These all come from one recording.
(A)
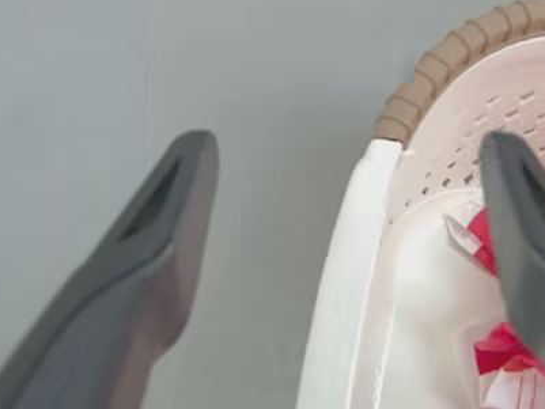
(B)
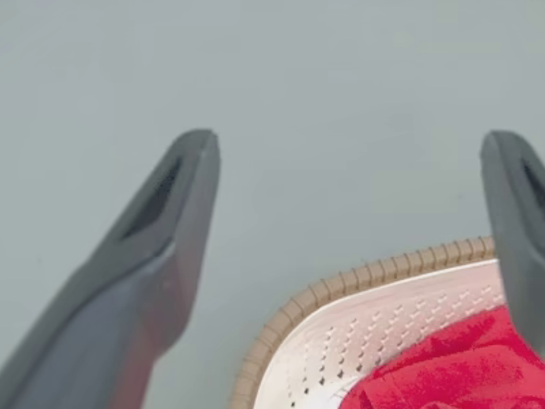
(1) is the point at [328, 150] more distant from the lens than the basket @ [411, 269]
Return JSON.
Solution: {"result": true}
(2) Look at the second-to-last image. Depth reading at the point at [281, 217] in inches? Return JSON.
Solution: {"result_in": 11}
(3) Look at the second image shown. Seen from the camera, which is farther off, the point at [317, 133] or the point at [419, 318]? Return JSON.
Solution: {"result": "point at [317, 133]"}
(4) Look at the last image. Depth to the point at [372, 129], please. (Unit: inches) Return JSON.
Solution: {"result_in": 19}
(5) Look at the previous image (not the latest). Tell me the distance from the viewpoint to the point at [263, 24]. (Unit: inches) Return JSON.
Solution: {"result_in": 12}
